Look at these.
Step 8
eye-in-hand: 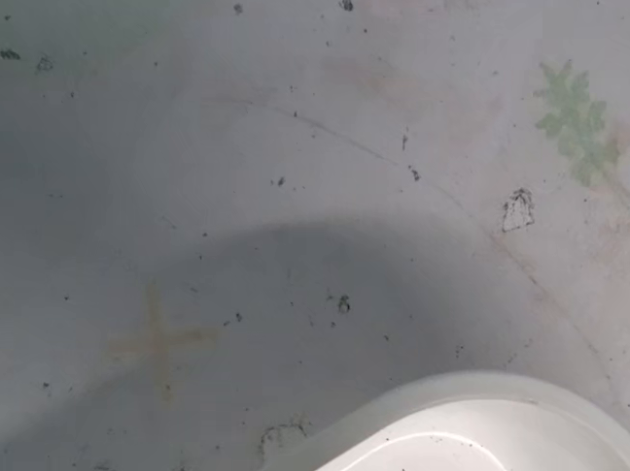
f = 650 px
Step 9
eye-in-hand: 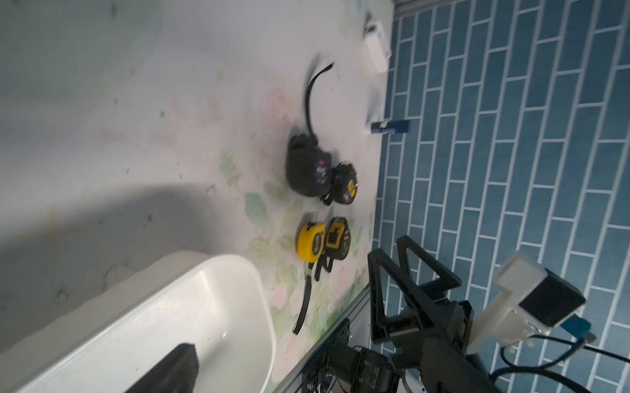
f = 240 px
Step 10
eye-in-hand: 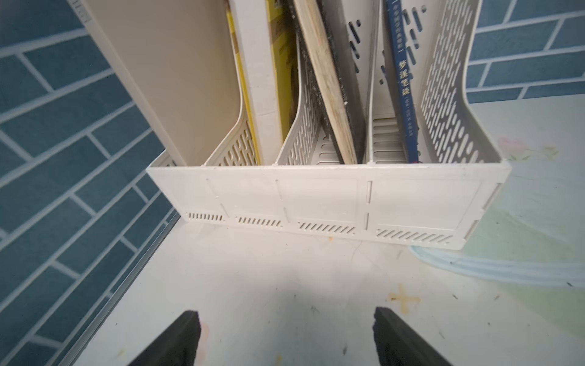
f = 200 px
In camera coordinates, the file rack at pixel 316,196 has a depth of 191 millimetres.
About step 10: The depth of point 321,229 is 219 millimetres.
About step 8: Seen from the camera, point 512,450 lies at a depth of 190 millimetres.
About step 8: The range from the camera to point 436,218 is 201 millimetres.
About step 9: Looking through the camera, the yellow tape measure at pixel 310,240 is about 361 millimetres away.
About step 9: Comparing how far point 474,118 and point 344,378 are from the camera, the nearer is point 344,378.
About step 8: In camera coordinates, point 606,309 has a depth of 199 millimetres.
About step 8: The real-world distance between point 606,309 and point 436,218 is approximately 61 millimetres.
